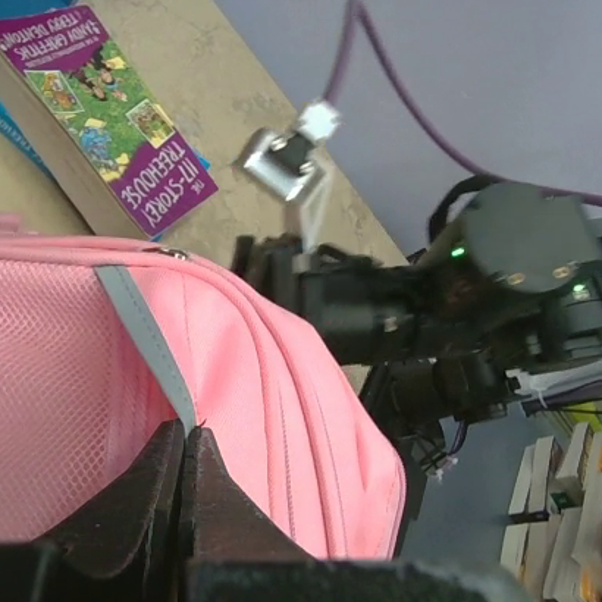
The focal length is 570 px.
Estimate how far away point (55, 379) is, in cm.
17.6
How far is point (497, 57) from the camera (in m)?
0.664
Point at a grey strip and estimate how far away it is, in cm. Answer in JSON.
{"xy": [135, 314], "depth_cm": 16.9}
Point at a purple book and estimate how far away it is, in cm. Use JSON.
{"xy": [63, 50], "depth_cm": 46.3}
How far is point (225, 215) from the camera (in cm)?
59.6
